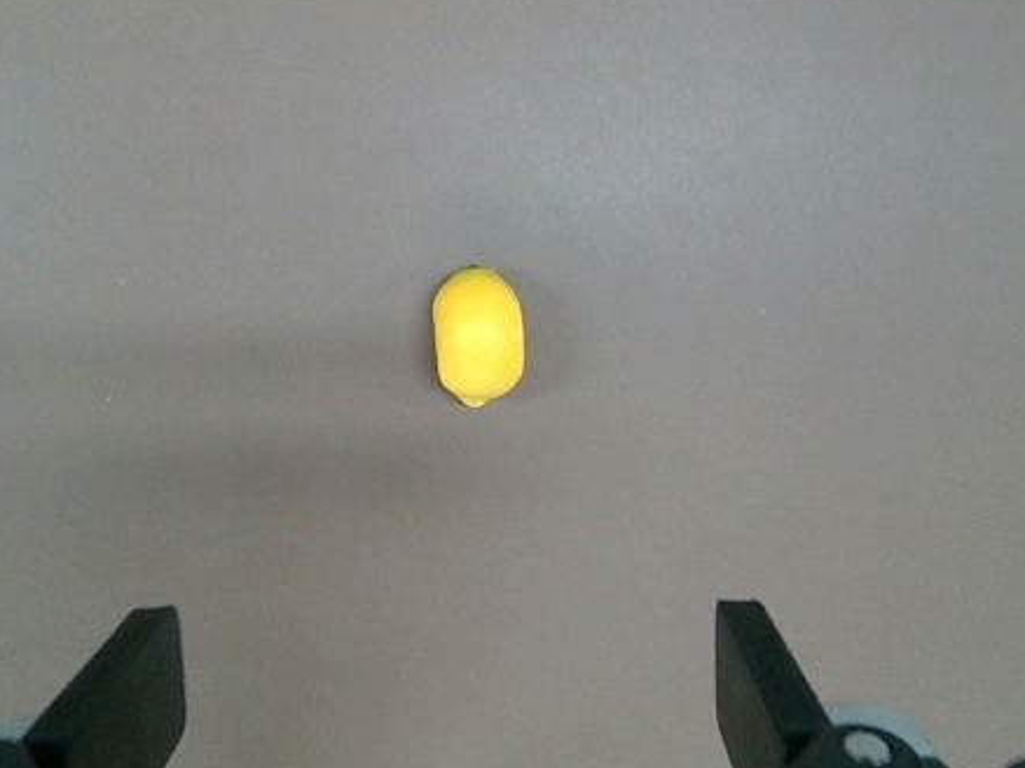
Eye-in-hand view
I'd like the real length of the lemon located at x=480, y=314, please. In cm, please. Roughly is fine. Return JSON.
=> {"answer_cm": 9}
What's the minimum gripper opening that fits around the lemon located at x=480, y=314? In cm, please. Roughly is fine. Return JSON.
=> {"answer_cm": 6}
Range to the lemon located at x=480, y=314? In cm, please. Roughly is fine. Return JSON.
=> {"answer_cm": 57}
